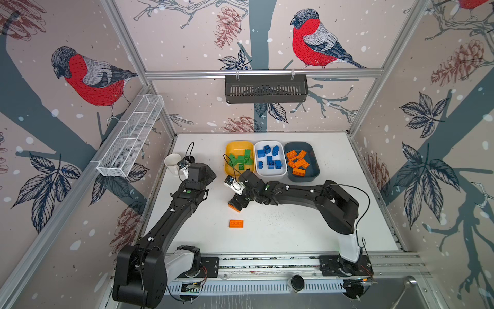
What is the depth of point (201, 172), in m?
0.66
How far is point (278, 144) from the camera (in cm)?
109.0
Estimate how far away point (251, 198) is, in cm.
75.2
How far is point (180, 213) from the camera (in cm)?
53.2
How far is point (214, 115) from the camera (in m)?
1.18
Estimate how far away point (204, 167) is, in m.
0.67
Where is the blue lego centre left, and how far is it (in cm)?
(261, 153), 112.8 cm
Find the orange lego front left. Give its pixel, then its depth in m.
(233, 223), 0.854 m
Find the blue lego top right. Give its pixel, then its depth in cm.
(278, 164), 105.2 cm
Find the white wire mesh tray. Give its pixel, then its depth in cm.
(143, 112), 89.4 cm
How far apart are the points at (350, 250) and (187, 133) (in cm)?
109.8
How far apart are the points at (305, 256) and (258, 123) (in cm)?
78.5
